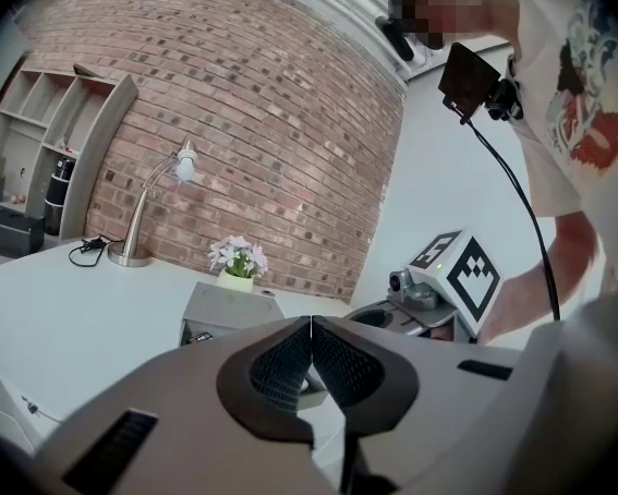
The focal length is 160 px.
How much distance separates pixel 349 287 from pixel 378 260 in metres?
0.24

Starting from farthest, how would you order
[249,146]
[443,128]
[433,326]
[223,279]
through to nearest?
1. [443,128]
2. [249,146]
3. [223,279]
4. [433,326]

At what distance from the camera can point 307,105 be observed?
2.127ft

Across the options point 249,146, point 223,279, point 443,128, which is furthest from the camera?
point 443,128

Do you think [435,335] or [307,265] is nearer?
[435,335]

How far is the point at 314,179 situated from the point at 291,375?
77.8cm

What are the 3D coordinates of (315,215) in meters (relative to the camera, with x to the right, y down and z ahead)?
(0.032, -0.157, 0.788)

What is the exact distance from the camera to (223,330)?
11.57 inches

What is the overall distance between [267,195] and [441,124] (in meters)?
1.19

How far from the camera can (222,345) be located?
0.213ft

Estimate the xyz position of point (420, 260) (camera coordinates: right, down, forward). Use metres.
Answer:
(0.116, 0.014, 0.153)

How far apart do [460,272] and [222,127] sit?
795 mm

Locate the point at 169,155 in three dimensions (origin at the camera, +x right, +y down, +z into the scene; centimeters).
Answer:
(-52.5, -33.7, 45.1)

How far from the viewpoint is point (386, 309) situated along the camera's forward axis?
162 mm

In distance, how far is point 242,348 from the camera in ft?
0.21

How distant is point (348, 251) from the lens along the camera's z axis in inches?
36.55

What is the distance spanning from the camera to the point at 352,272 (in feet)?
3.20

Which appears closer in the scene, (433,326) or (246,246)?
(433,326)

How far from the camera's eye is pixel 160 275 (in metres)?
0.42

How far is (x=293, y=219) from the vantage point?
73.9cm

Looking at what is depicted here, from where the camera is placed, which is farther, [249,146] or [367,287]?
[367,287]

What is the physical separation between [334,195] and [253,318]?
681 mm

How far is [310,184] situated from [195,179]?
0.49 m
